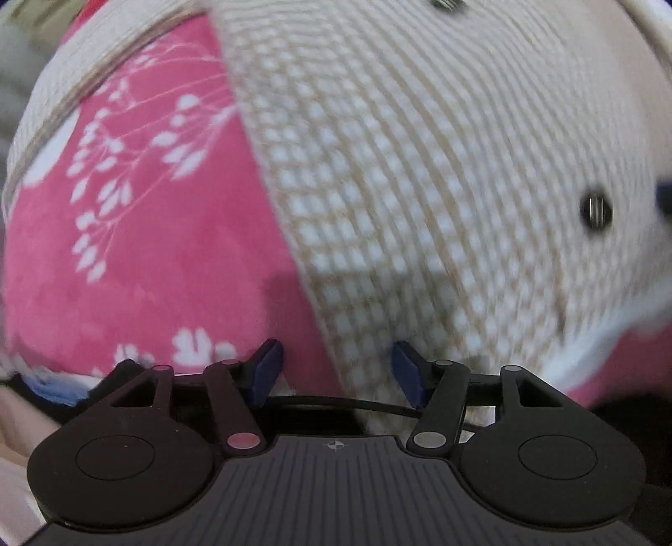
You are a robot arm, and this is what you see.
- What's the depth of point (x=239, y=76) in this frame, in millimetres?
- About 155 mm
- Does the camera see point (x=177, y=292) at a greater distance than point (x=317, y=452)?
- Yes
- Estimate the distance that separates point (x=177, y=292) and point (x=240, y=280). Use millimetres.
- About 40 mm
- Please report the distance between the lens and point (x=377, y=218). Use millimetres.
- About 150 mm
